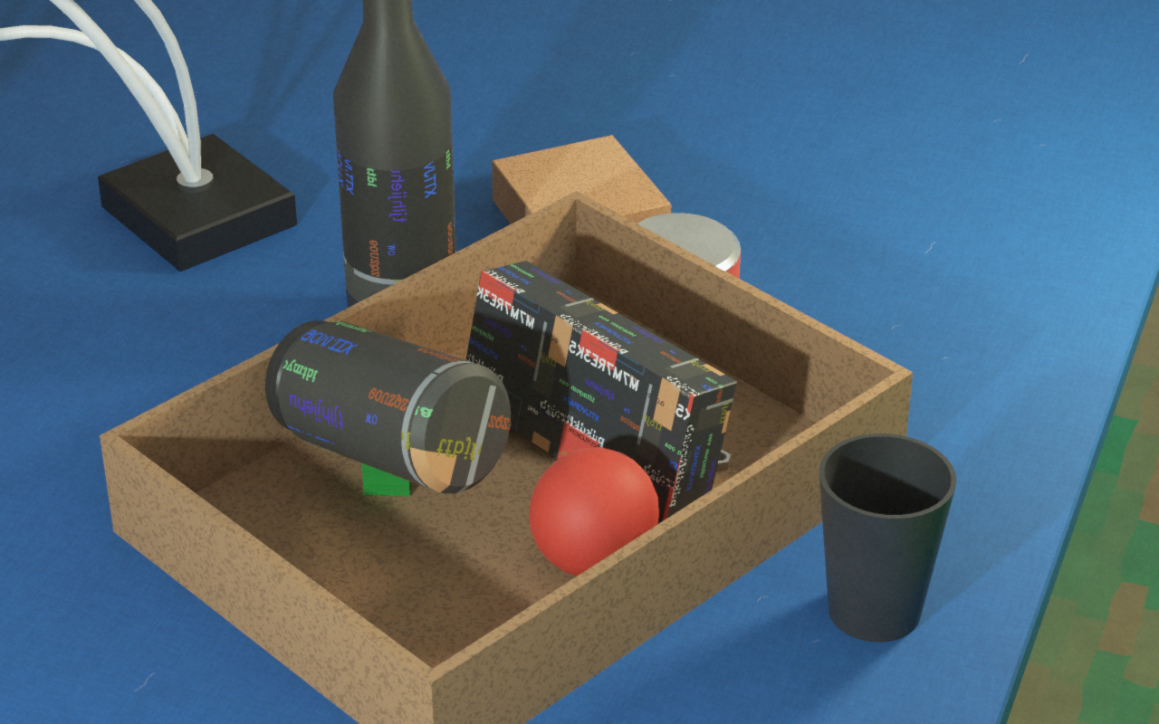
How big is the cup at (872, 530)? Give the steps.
True size: about 12.0 cm
Edge pixels: (845, 632), (898, 435)
Size in the image = sqrt((898 - 845)^2 + (632 - 435)^2) = 204 px
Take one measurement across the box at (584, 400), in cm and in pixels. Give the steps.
True size: about 10.0 cm
Edge pixels: (553, 455), (631, 320)
Size in the image = sqrt((631 - 553)^2 + (455 - 320)^2) = 156 px
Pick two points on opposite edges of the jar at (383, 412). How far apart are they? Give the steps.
True size: about 7.7 cm
Edge pixels: (367, 464), (407, 342)
Size in the image = sqrt((407 - 367)^2 + (464 - 342)^2) = 128 px
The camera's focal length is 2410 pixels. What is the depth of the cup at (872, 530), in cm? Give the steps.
Distance from the camera = focal length * true size / size in the image = 2410 * 12.0 / 204 = 141.8 cm
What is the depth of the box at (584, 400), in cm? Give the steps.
Distance from the camera = focal length * true size / size in the image = 2410 * 10.0 / 156 = 154.5 cm
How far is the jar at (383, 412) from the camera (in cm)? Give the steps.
Distance from the camera = focal length * true size / size in the image = 2410 * 7.7 / 128 = 145.0 cm
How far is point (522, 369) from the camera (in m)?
1.537
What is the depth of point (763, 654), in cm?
140.2
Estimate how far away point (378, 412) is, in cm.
141.4
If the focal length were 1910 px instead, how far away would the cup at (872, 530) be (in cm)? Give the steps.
Distance from the camera = focal length * true size / size in the image = 1910 * 12.0 / 204 = 112.4 cm
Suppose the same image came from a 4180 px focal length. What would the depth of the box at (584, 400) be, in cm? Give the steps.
Distance from the camera = focal length * true size / size in the image = 4180 * 10.0 / 156 = 267.9 cm
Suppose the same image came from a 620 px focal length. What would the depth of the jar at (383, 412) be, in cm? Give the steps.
Distance from the camera = focal length * true size / size in the image = 620 * 7.7 / 128 = 37.3 cm
